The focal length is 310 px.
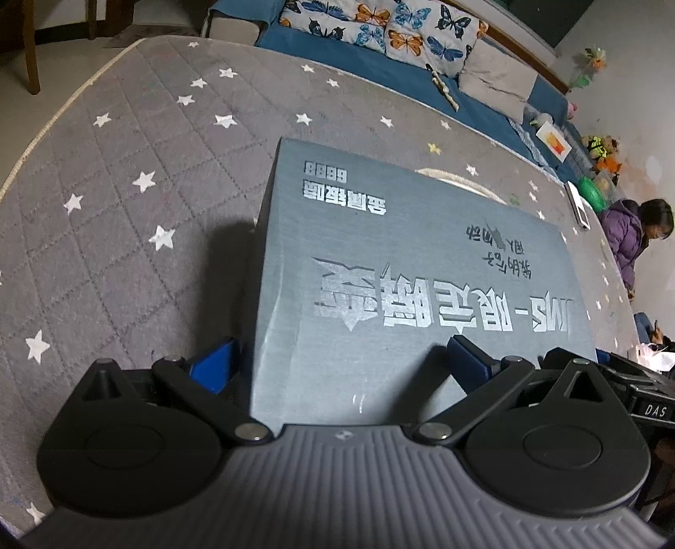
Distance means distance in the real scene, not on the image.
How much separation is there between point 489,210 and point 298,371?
0.180 metres

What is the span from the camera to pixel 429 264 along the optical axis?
16.9 cm

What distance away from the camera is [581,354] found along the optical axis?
18.6cm

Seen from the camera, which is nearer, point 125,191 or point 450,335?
point 450,335

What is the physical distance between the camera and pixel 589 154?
1682mm

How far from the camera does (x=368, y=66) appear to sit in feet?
4.024

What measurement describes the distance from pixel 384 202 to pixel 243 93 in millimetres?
294

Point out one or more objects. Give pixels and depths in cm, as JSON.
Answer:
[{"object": "star-patterned tabletop", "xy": [126, 190], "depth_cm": 23.0}]

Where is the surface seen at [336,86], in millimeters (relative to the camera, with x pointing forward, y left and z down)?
(431, 12, -274)

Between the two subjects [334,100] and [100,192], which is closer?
[100,192]

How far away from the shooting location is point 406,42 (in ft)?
4.532

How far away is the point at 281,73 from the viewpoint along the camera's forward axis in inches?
15.75

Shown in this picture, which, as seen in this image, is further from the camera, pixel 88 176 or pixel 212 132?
pixel 212 132

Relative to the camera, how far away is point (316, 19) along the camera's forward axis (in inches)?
47.49

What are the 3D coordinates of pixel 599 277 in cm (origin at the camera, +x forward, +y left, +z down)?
(51.0, -54.9, 2.9)

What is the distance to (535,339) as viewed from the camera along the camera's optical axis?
17.5 centimetres

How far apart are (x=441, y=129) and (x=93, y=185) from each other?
1.672 ft

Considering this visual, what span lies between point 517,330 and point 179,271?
0.244 meters
